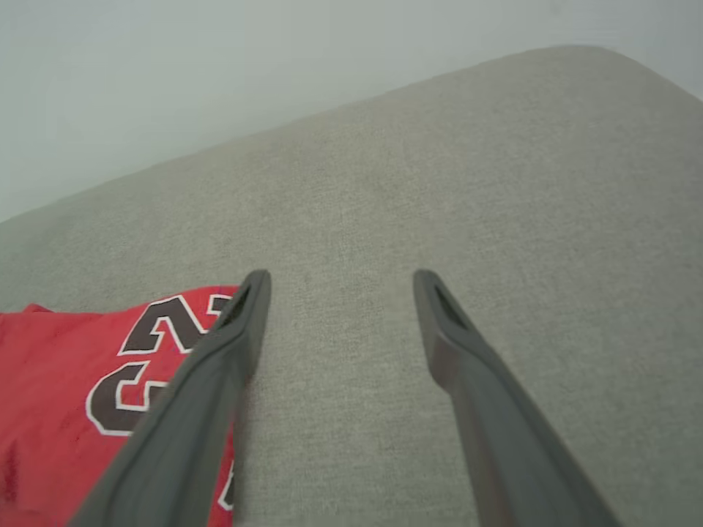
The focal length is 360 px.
From this vantage point, how far off is the grey cushion located at [528, 219] in metres? -> 0.252
How far is the grey cushion located at [528, 219] from the garment located at [39, 409] in metres? -> 0.335
What's the depth of the garment located at [39, 409] in this frame in metres? -> 0.200
Could you estimate how far the surface at [395, 449] is from the camera in metres? -> 0.190
The surface at [437, 426] closer than 0.08 metres to the lens? True or false? -> False.
